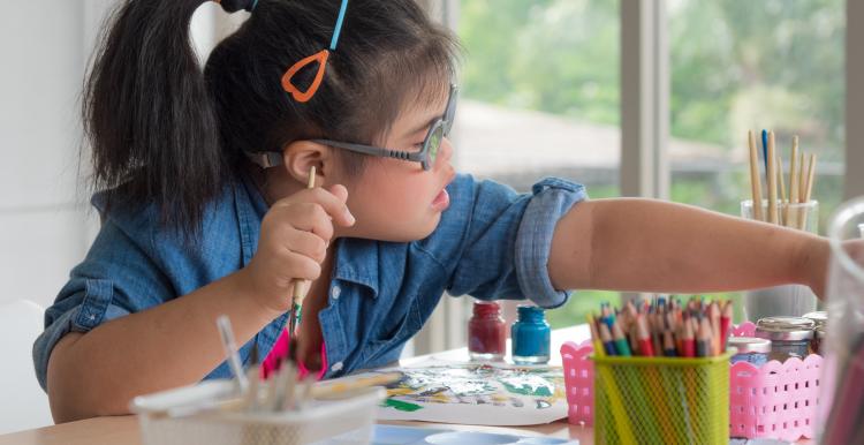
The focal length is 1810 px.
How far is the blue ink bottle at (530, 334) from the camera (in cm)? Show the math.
Endpoints: (530, 304), (530, 364)
Actual size ≈ 5.9 cm
Size in the image = 364 - 304 = 60 px
Distance = focal length · actual size / size in the image = 1810 · 5.9 / 60 = 178.0 cm
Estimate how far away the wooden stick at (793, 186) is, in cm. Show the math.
Endpoints: (794, 135), (790, 226)
Actual size ≈ 8.8 cm
Size in the image = √((794 - 790)² + (226 - 135)²) = 91 px
Distance = focal length · actual size / size in the image = 1810 · 8.8 / 91 = 175.0 cm
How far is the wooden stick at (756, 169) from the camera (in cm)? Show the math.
Endpoints: (752, 130), (759, 220)
Actual size ≈ 8.8 cm
Size in the image = √((759 - 752)² + (220 - 130)²) = 90 px
Distance = focal length · actual size / size in the image = 1810 · 8.8 / 90 = 177.0 cm
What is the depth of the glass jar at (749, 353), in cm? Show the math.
Endpoints: (728, 346), (771, 350)
Actual size ≈ 3.5 cm
Size in the image = √((771 - 728)² + (350 - 346)²) = 43 px
Distance = focal length · actual size / size in the image = 1810 · 3.5 / 43 = 147.3 cm
